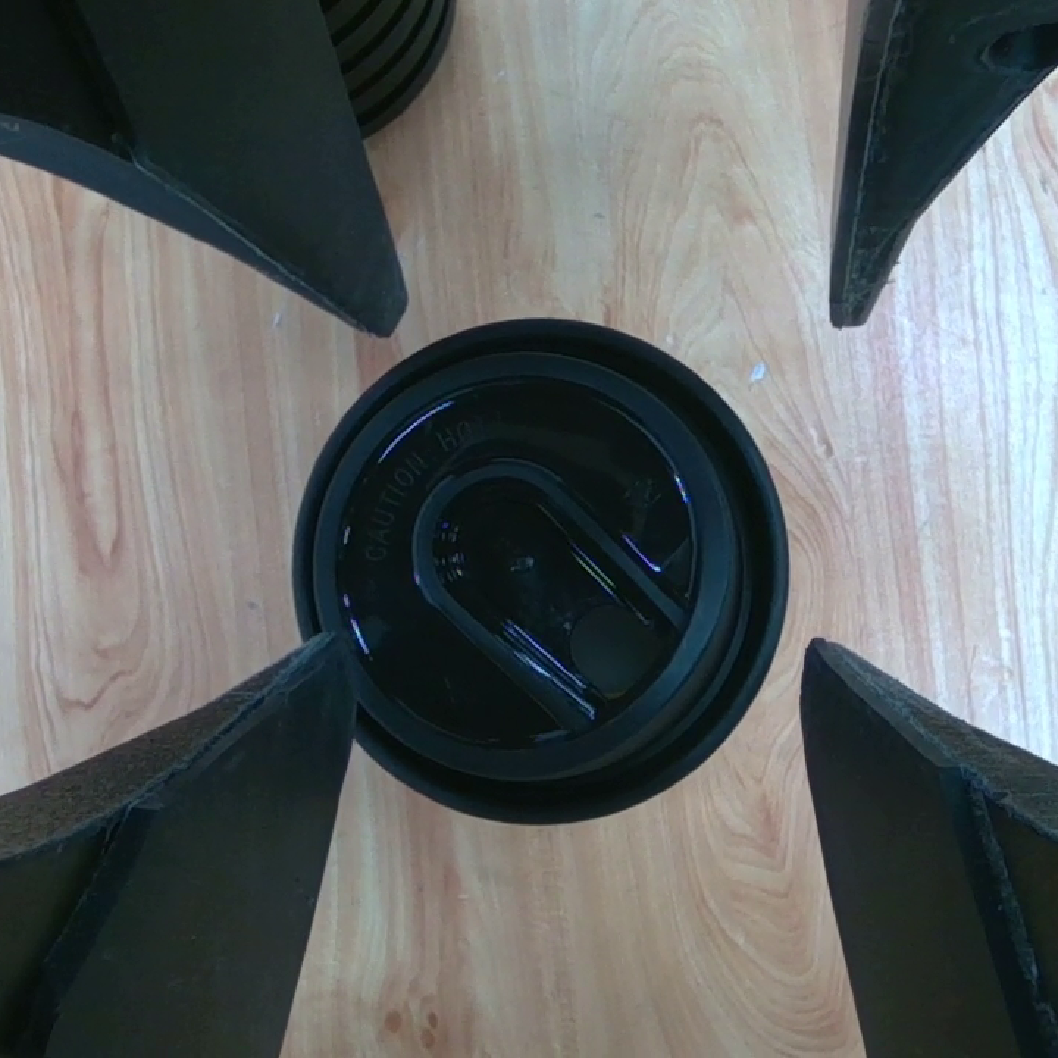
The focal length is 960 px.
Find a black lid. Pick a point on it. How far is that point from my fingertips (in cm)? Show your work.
Where the fingertips would meet: at (575, 660), depth ≈ 14.9 cm
Black lid: at (544, 548), depth ≈ 15.9 cm
Forward = object depth - fingertip depth = 15.9 - 14.9 = 1.0 cm
Right of the fingertips ≈ -0.5 cm
Down from the fingertips ≈ -1.7 cm
Straight-line distance = √(forward² + right² + down²) = √(1.0² + (-0.5)² + (-1.7)²) = 2.0 cm
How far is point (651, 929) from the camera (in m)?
0.25
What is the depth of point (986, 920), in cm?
7.9
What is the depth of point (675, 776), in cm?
16.0
